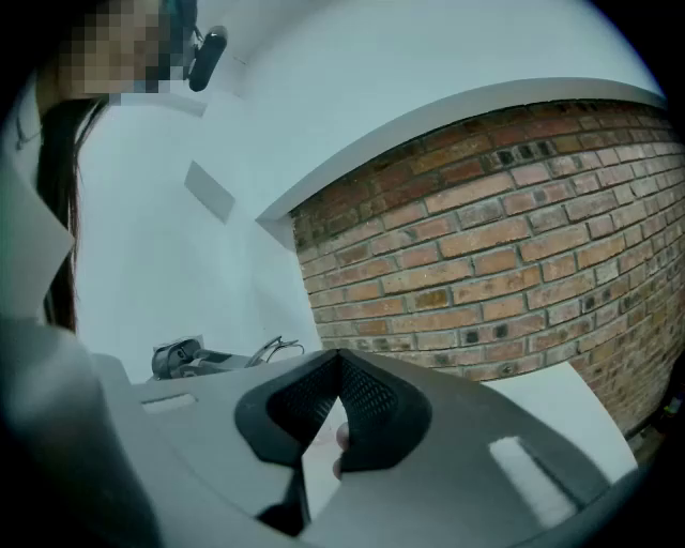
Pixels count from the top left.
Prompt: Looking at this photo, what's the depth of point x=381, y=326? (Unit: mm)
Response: 460

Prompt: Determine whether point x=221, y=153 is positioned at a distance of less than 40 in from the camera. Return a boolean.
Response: true

